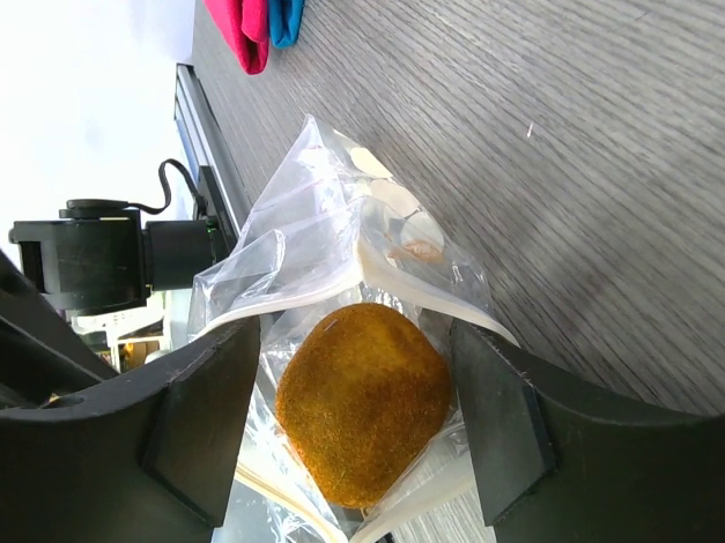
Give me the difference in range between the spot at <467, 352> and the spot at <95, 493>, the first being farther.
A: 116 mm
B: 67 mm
B
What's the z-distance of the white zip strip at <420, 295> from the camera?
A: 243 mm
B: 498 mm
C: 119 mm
C
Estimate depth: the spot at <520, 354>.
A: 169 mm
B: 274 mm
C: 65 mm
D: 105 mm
D
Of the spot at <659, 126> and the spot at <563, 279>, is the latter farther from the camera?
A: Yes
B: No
A
